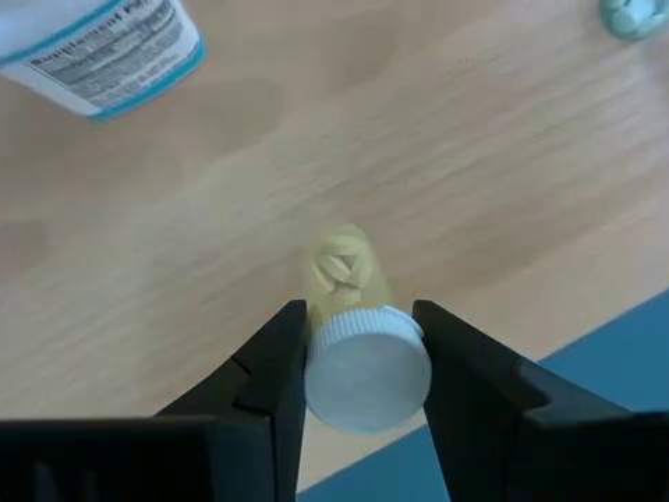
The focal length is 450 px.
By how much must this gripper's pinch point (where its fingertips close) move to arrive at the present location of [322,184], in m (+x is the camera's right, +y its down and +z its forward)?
(-0.014, -0.041, 0.050)

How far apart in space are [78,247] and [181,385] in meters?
0.06

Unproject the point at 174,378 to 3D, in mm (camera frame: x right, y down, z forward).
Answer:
(-57, 46, 161)

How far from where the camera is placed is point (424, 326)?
94 mm

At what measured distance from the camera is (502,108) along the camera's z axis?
0.528 ft

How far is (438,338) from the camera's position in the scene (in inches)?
3.43

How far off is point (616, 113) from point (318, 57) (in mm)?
109

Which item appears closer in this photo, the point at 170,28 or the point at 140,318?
the point at 170,28

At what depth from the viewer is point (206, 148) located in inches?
6.20

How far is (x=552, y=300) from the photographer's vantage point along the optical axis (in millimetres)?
165

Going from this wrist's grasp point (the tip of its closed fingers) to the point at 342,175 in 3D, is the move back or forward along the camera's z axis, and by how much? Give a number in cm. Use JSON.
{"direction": "forward", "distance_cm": 5.0}

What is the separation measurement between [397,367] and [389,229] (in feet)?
0.26

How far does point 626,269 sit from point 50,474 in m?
0.18

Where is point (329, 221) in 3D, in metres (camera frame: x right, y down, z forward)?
(-0.002, -0.011, 0.160)

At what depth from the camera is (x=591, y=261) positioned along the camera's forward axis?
16.5cm

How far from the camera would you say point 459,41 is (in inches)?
6.25

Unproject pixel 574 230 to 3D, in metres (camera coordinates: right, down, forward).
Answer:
(0.087, -0.007, 0.164)

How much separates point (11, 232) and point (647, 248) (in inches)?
9.00

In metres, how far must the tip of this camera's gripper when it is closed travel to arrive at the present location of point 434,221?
0.07

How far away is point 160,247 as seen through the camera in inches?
6.25

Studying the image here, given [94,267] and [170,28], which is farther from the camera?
[94,267]

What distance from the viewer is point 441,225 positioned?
0.16 metres

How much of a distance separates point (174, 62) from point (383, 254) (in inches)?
3.66

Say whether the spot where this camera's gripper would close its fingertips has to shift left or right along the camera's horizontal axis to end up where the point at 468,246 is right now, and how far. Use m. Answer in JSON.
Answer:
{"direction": "right", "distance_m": 0.039}

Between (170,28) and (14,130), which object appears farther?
(14,130)
